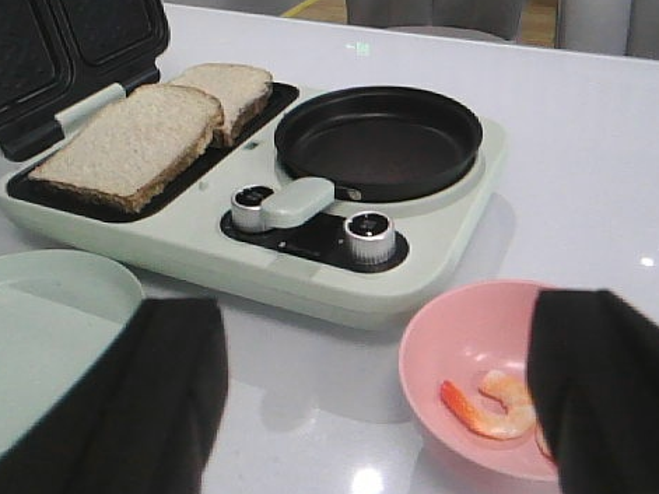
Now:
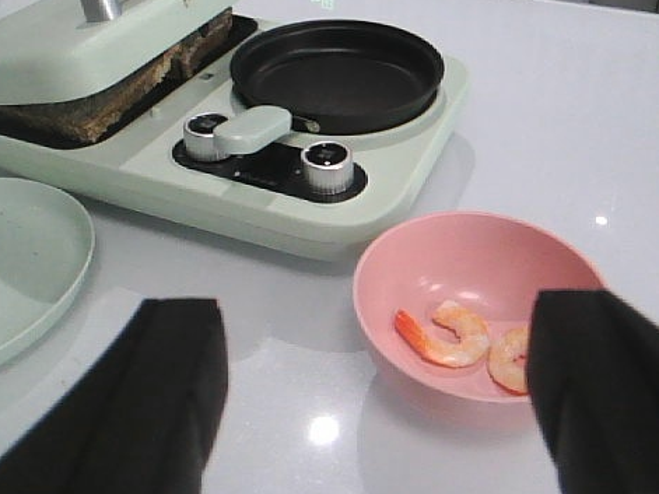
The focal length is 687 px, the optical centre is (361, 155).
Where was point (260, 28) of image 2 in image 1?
[302, 96]
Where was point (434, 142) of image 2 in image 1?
[474, 207]
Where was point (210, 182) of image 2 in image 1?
[257, 254]
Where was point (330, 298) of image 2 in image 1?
[376, 368]
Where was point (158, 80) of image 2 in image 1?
[201, 152]
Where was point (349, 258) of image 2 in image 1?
[393, 328]
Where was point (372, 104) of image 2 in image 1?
[412, 168]
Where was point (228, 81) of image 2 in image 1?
[272, 151]
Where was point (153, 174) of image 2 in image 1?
[201, 246]
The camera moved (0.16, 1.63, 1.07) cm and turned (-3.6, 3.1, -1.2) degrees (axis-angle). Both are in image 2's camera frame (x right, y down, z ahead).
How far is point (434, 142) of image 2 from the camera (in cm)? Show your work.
In image 1: (474, 207)
Lens distortion: small
Corrected for the turn = (474, 207) rotated by (3.6, -3.1, 1.2) degrees = (435, 165)
Parallax in y = 165 - 142 = 23 px
Pixels from centre = 165 - 155 = 10 px
Depth = (focal length · move down - pixels from centre · move ahead) / parallax = (687 · 1.63 - 10 · 1.07) / 23 = (1119.81 - 10.7) / 23 = 1109.11 / 23 = 48.2 cm
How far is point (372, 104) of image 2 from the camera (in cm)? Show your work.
In image 1: (412, 168)
Lens distortion: small
Corrected for the turn = (412, 168) rotated by (3.6, -3.1, 1.2) degrees = (375, 126)
Parallax in y = 126 - 104 = 22 px
Pixels from centre = 126 - 155 = -29 px
Depth = (focal length · move down - pixels from centre · move ahead) / parallax = (687 · 1.63 - (-29) · 1.07) / 22 = (1119.81 - (-31.03)) / 22 = 1150.84 / 22 = 52.3 cm
